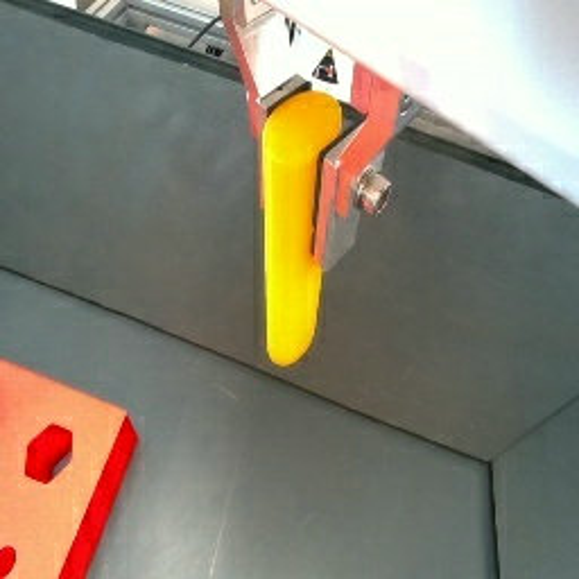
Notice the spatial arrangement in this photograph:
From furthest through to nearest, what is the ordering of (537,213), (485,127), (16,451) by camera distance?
(537,213) → (16,451) → (485,127)

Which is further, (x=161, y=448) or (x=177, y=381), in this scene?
(x=177, y=381)

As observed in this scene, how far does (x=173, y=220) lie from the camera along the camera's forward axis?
0.368 m

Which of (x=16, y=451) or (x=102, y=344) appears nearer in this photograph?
(x=16, y=451)

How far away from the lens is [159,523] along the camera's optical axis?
0.309 metres

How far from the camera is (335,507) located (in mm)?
333

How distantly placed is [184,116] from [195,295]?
137mm

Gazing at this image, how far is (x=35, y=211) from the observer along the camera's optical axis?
15.17 inches

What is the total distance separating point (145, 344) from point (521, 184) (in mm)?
389

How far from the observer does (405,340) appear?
354 mm

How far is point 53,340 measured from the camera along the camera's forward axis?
0.373 metres

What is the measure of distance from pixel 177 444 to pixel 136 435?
4.0 cm

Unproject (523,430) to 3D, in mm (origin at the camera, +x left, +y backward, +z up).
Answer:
(-241, -351, -104)

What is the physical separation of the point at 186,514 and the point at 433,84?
12.81 inches

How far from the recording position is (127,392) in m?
0.358

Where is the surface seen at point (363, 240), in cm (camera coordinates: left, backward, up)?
(-7.8, -34.5, 3.7)

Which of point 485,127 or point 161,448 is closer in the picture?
point 485,127

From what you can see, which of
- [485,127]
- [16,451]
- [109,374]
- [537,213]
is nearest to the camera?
[485,127]

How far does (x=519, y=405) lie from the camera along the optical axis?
34.7cm

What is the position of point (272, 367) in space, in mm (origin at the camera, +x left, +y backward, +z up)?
(11, -375, -60)

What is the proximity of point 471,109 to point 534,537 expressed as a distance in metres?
0.362

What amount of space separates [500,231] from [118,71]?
390 mm

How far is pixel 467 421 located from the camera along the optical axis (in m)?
0.358
